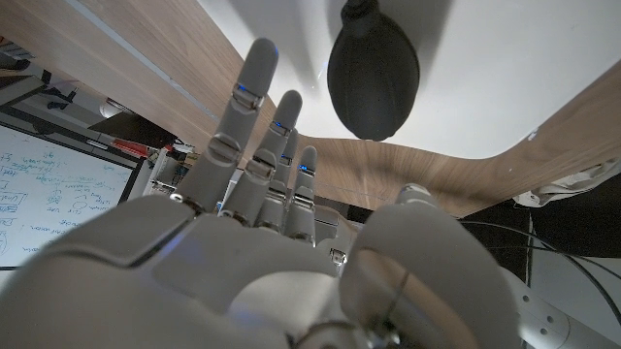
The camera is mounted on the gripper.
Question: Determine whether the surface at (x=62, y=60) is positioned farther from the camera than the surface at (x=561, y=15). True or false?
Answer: true

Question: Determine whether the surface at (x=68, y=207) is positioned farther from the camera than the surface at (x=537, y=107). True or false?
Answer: true

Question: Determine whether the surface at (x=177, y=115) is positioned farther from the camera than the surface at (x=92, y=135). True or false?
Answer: false

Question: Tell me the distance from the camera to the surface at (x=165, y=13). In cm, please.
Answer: 17.7 cm

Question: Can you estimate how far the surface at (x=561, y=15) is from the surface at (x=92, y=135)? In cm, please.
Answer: 221.2 cm

